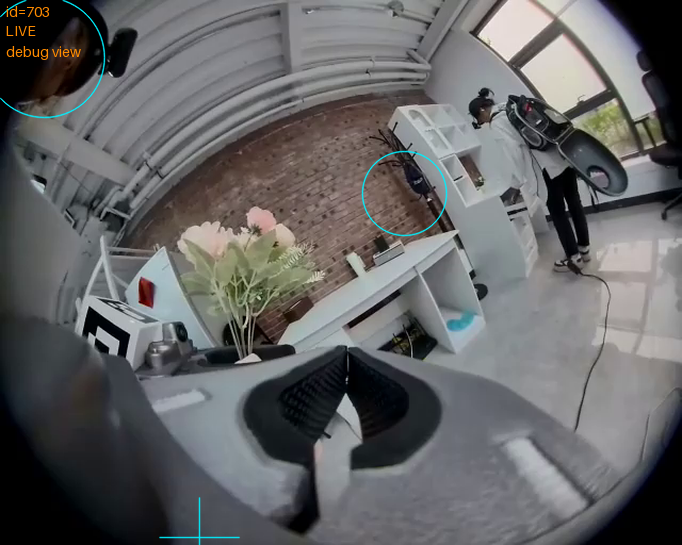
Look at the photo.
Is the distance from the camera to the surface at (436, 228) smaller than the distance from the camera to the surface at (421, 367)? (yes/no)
no

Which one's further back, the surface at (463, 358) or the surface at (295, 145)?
the surface at (295, 145)

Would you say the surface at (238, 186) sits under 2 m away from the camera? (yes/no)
yes

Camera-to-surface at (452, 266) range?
about 0.96 m

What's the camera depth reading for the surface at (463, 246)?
about 1.49 m

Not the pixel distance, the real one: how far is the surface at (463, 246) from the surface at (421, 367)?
about 1.91 m

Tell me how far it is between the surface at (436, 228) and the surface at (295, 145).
about 1.60 m

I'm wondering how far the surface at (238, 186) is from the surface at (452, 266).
about 1.85 m

